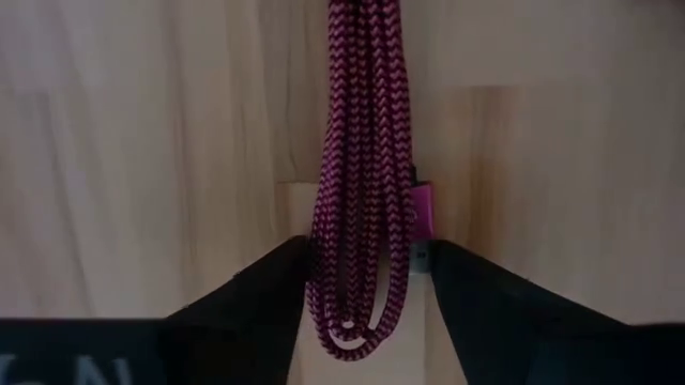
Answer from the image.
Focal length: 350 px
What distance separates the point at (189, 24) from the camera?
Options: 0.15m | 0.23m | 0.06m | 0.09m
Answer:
0.09m
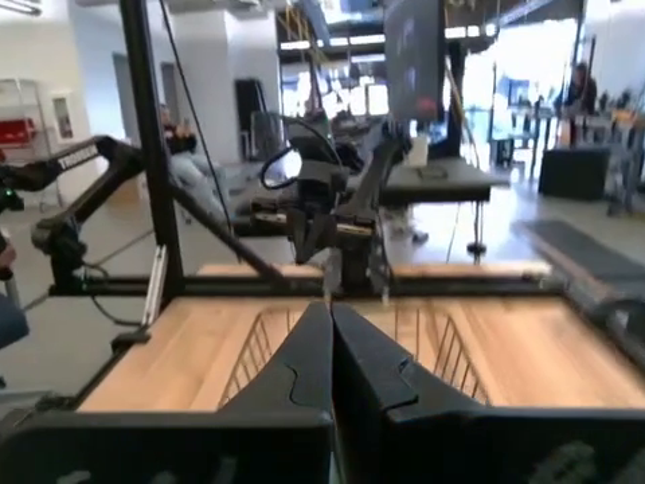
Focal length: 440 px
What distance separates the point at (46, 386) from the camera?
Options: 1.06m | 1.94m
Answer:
1.94m
